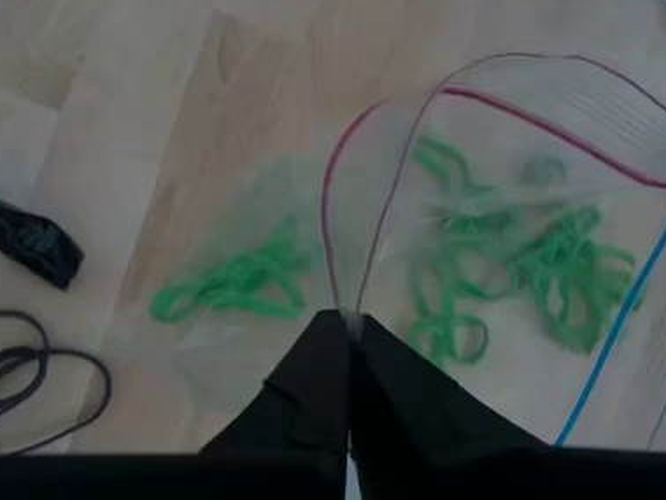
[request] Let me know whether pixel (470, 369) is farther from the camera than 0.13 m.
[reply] yep
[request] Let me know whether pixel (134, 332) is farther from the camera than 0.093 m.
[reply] yep
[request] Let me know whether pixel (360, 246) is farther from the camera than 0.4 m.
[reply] nope
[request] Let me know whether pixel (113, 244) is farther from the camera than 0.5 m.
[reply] nope
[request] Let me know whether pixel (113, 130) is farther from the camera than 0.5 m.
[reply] nope
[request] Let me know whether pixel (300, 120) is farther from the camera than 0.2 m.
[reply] yep
